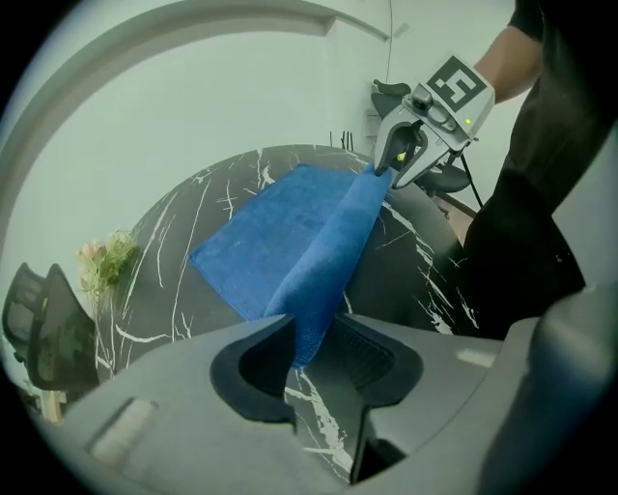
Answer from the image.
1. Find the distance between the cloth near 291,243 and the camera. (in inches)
Its depth is about 7.1 in.
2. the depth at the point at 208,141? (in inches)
Approximately 22.1 in.
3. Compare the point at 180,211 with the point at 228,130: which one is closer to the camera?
That's the point at 180,211.
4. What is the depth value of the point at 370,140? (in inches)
I'd say 47.1 in.
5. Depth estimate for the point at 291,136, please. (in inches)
I'd say 33.5 in.
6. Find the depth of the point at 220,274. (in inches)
Looks like 6.4 in.
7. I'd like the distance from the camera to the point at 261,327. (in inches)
Roughly 2.9 in.
